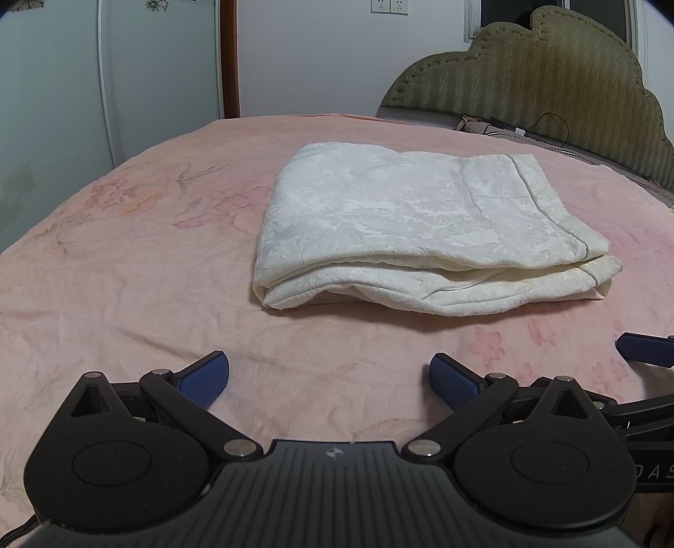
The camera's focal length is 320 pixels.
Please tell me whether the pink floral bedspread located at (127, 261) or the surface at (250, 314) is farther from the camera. the pink floral bedspread located at (127, 261)
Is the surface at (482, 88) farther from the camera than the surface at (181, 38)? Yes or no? yes
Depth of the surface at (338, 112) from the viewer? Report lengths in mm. 1375 millimetres
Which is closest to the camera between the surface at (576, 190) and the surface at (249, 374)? the surface at (249, 374)
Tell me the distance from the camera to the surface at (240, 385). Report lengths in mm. 130 millimetres
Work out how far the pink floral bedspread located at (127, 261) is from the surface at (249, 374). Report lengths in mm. 138 millimetres
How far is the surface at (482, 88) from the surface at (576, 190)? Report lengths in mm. 1076 millimetres
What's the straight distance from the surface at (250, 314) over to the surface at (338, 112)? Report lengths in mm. 1488 millimetres
